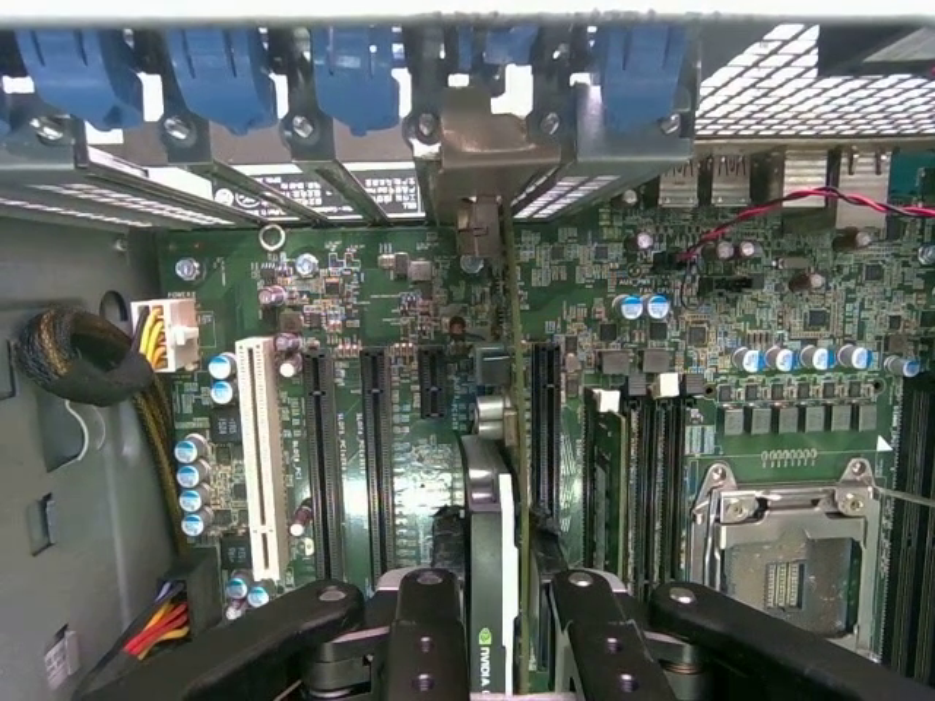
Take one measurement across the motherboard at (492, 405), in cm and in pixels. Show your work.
True size ≈ 27.5 cm
Edges: (172, 384), (899, 432)
Apparent size = √((899 - 172)² + (432 - 384)²) = 729 px
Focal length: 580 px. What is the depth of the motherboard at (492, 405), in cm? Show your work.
Distance from the camera = focal length · true size / apparent size = 580 · 27.5 / 729 = 21.9 cm
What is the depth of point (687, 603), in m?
0.096
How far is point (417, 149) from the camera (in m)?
0.098
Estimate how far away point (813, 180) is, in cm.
18.0
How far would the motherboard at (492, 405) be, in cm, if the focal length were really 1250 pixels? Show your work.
Distance from the camera = focal length · true size / apparent size = 1250 · 27.5 / 729 = 47.2 cm
